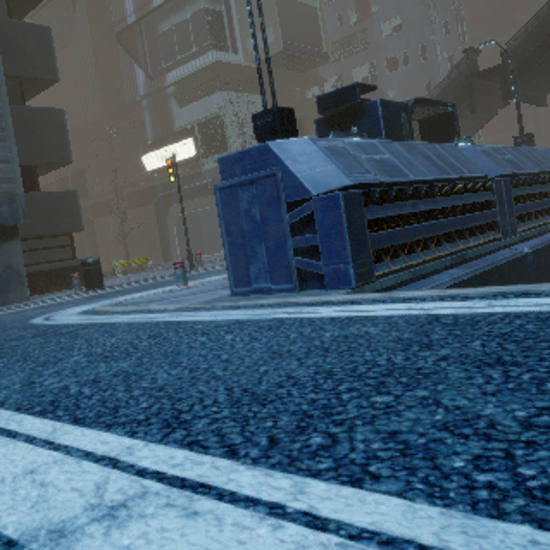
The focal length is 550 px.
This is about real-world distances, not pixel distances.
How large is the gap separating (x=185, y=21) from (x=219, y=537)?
1524 inches

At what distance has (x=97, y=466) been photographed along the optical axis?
2.11m

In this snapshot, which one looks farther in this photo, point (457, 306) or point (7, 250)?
point (7, 250)

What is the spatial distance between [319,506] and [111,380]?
7.57 feet

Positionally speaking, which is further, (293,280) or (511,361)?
(293,280)

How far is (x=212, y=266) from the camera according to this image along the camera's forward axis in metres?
19.2

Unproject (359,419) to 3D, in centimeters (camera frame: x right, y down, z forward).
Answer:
(32, 58, 231)

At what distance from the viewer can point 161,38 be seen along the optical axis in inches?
1459

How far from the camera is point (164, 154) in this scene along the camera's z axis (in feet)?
120

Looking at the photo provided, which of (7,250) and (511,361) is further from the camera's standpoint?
(7,250)

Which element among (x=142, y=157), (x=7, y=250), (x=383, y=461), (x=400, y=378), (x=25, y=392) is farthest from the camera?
(x=142, y=157)

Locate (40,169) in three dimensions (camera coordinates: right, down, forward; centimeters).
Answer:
(-872, -390, 1926)

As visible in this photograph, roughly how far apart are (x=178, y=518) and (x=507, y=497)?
0.91m

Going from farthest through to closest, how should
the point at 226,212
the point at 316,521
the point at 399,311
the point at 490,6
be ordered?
1. the point at 490,6
2. the point at 226,212
3. the point at 399,311
4. the point at 316,521

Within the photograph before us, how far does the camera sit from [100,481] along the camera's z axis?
1.95 metres

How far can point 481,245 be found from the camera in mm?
10621

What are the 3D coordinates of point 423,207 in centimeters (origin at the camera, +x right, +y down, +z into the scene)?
(211, -100, 856)

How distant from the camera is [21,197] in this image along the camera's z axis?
14199 mm

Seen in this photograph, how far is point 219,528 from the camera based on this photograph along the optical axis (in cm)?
156

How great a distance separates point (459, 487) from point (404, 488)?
0.15 meters

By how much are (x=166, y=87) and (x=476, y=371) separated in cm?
3710

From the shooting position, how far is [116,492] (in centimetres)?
185

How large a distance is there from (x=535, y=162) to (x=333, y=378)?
13309mm
